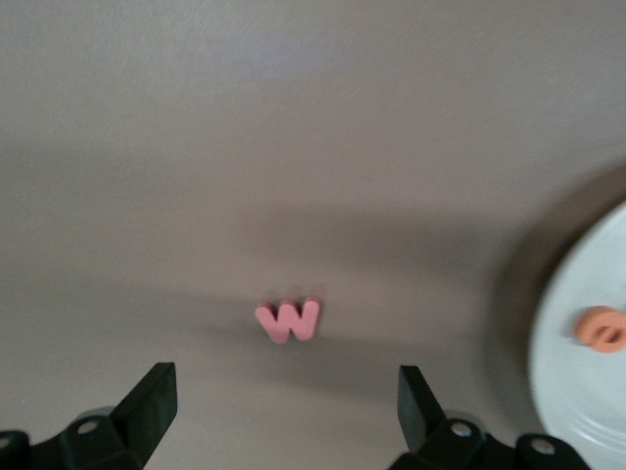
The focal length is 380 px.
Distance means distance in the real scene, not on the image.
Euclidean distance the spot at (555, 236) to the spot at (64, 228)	27.1cm
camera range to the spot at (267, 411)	23.8cm
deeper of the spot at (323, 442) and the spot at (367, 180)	The spot at (323, 442)
